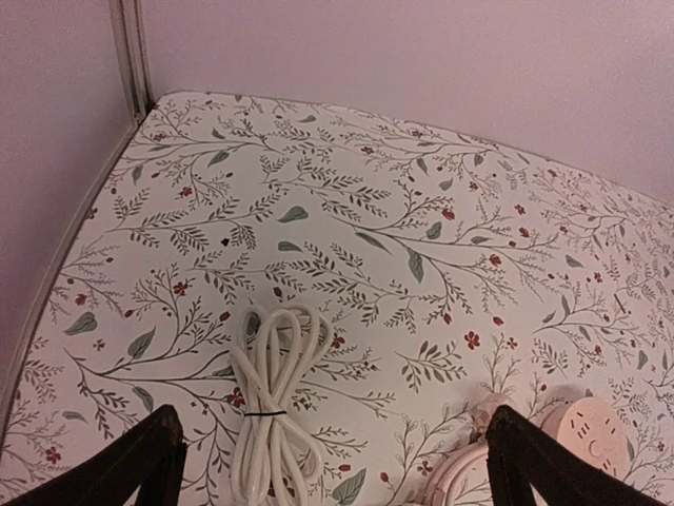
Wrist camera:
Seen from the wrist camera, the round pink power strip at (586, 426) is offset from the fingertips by 8.8 in to the right.
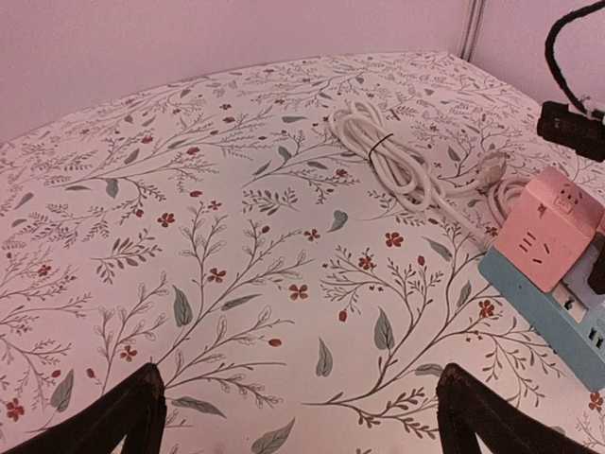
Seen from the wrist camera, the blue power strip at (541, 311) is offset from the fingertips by 7.2 in to the right.
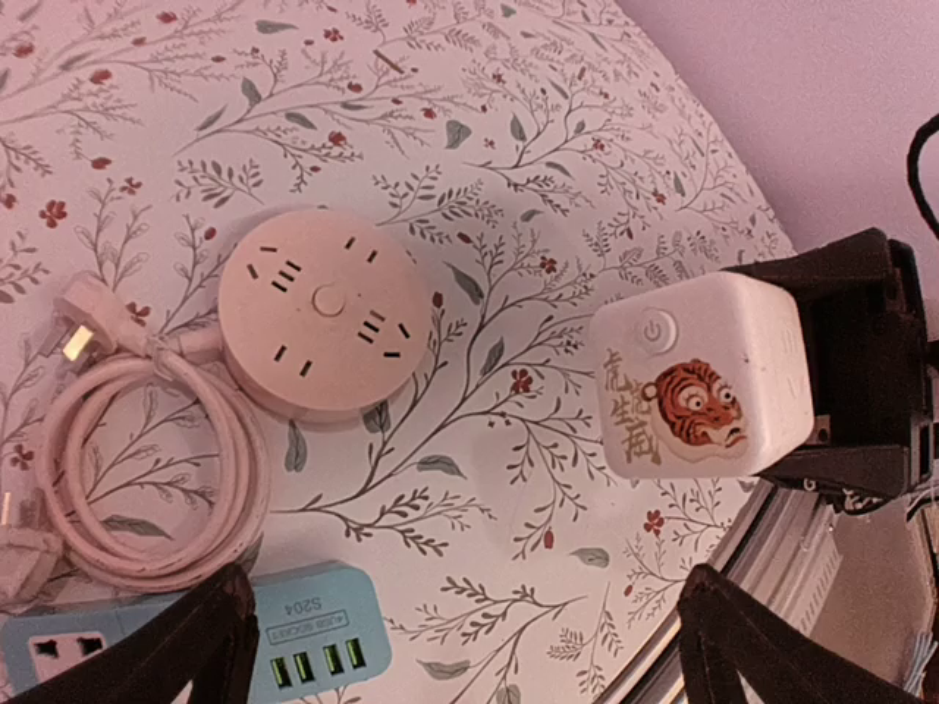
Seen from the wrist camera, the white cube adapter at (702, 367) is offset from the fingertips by 2.5 in to the right.
